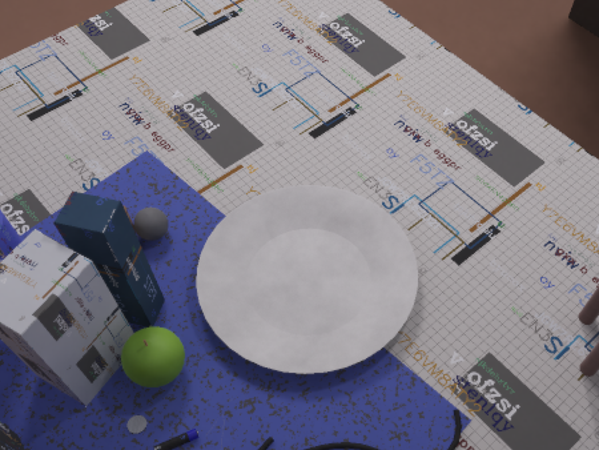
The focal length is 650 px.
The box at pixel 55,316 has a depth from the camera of 58.8 cm.
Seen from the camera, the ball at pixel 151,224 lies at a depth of 78.9 cm.
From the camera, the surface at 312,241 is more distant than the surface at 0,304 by 22.6 cm.
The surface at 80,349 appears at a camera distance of 64.3 cm.
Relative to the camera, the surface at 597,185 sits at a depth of 84.7 cm.
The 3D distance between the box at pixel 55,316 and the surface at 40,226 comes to 27.9 cm.
